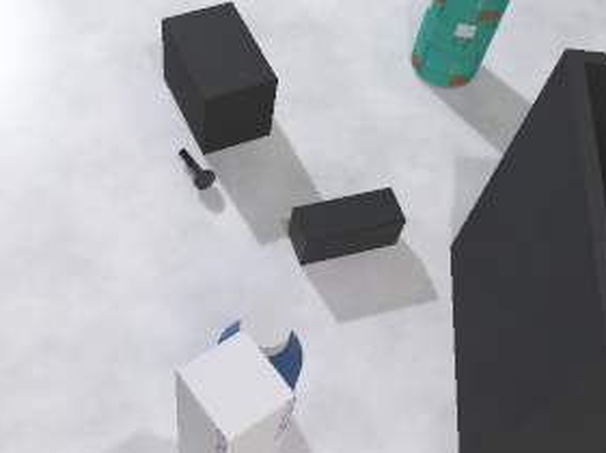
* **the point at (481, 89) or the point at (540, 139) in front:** The point at (540, 139).
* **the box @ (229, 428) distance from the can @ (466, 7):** 0.481 m.
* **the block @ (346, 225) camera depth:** 0.611 m.
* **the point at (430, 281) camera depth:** 0.638 m.
